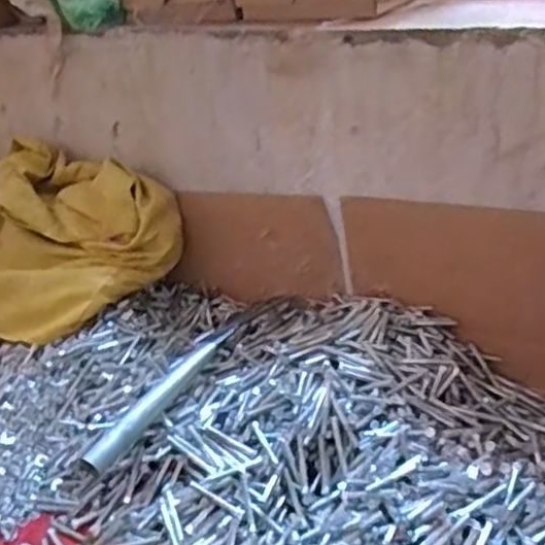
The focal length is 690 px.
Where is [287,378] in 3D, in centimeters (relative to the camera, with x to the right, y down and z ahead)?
(1.6, 11.0, 71.4)

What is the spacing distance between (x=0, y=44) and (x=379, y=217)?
606 millimetres

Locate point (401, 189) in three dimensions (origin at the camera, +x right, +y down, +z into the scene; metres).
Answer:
(0.136, -0.088, 0.731)

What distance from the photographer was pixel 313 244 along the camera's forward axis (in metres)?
0.827

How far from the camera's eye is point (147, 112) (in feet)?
2.928

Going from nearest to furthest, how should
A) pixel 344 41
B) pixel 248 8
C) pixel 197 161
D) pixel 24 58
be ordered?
pixel 344 41 < pixel 248 8 < pixel 197 161 < pixel 24 58

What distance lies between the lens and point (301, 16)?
763 millimetres

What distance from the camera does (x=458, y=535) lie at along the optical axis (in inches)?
22.25

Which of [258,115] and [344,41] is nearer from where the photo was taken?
[344,41]

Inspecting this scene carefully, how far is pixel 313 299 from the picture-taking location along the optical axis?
848 millimetres

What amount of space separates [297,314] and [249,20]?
0.346m

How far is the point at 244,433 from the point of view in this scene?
0.674m

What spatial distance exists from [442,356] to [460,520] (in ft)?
0.630

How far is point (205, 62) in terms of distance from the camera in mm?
792

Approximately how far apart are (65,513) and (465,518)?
0.403 meters

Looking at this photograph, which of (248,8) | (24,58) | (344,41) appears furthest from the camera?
(24,58)

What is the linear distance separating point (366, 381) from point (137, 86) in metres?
0.472

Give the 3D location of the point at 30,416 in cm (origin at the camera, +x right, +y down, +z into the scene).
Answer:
(-28.1, 16.8, 81.9)

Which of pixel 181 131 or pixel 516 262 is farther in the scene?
pixel 181 131

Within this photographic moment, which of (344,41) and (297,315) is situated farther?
(297,315)

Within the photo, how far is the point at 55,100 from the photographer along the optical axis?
3.231 ft

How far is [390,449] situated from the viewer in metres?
0.639

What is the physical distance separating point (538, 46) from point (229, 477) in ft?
1.548
